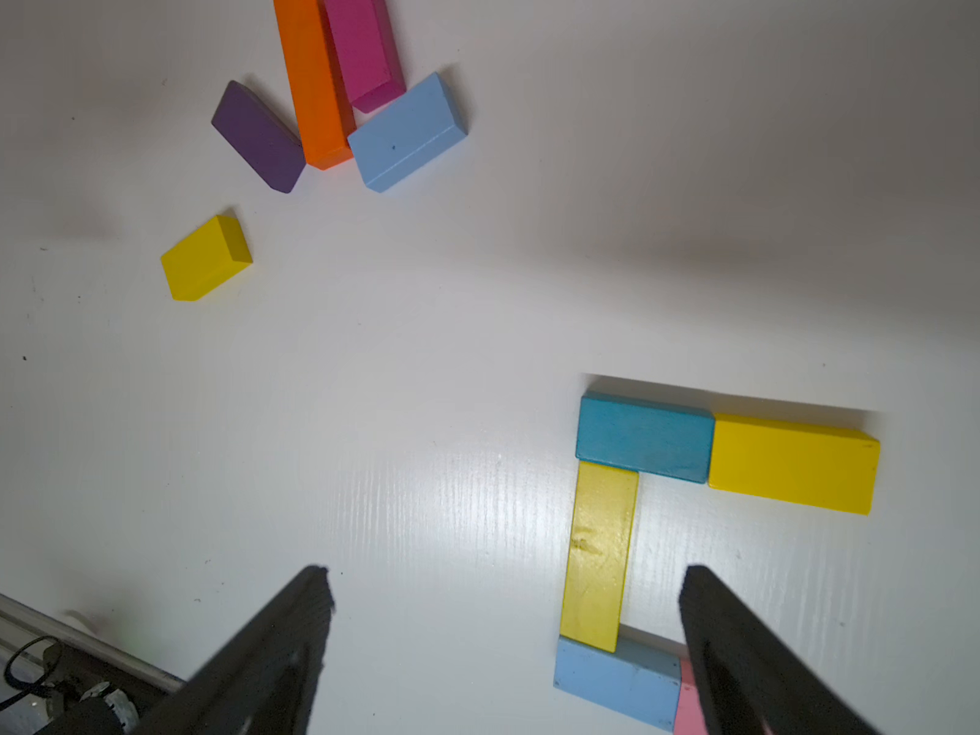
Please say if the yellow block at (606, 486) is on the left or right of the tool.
Right.
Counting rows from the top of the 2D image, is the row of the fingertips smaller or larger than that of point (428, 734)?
Smaller.
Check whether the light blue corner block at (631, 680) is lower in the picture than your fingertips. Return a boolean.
True.
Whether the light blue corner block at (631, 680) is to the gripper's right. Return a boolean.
True
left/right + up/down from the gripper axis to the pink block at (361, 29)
Left by 0.076 m, then up by 0.139 m.
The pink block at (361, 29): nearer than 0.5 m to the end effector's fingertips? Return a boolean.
True
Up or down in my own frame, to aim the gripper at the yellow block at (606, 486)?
Down.
